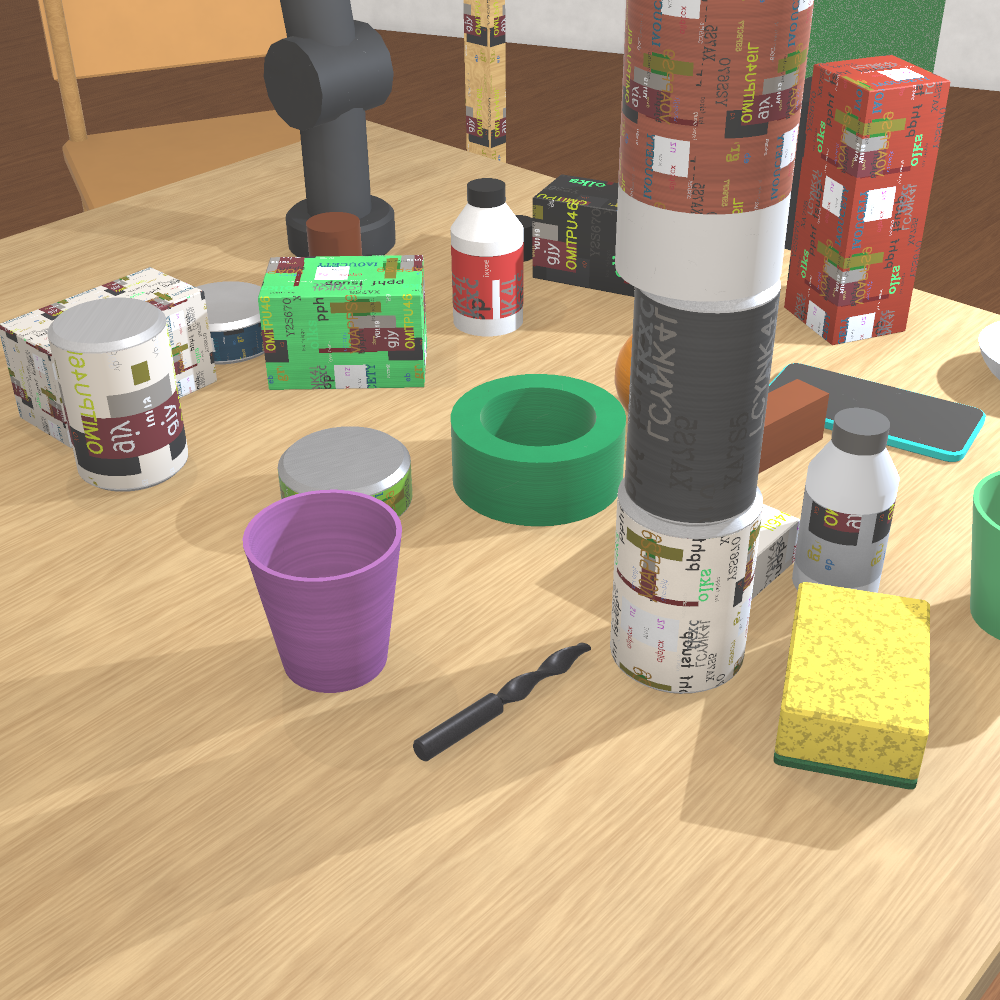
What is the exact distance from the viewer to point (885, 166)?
96.7 centimetres

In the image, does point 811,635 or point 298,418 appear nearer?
point 811,635

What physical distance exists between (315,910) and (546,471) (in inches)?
12.66

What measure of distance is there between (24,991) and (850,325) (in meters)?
0.76

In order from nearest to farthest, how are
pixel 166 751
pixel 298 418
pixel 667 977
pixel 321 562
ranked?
pixel 667 977 < pixel 166 751 < pixel 321 562 < pixel 298 418

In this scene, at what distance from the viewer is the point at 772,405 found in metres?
0.89

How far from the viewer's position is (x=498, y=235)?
1.01 m

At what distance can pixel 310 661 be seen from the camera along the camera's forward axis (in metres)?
0.69

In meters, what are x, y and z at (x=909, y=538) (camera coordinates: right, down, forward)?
(0.256, 0.024, 0.824)

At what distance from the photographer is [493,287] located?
1.03 metres

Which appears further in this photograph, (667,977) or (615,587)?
(615,587)

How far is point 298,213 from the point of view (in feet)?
3.90

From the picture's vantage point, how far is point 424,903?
23.36 inches

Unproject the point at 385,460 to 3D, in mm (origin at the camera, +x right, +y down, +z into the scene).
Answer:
(-73, -25, 839)

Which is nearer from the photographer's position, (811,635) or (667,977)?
(667,977)

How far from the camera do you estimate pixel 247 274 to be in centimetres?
116.2

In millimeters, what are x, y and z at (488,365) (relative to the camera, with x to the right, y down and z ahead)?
(-9, -104, 1018)

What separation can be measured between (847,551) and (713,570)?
12.5 cm

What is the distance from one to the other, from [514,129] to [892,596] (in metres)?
3.07

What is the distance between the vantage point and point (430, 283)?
114.4 cm

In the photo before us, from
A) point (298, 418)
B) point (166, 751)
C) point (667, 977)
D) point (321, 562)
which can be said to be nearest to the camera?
point (667, 977)

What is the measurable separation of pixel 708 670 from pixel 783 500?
0.20m

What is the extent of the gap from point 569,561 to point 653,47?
35.6 cm
